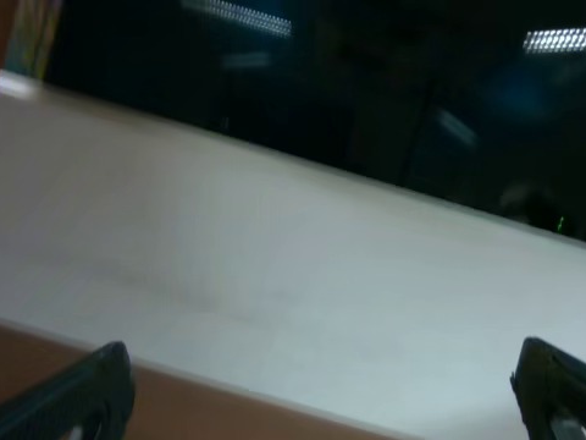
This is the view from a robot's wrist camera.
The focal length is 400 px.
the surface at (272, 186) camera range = 639 mm
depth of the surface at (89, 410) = 82 mm
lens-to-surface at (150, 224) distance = 656 mm
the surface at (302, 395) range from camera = 646 mm
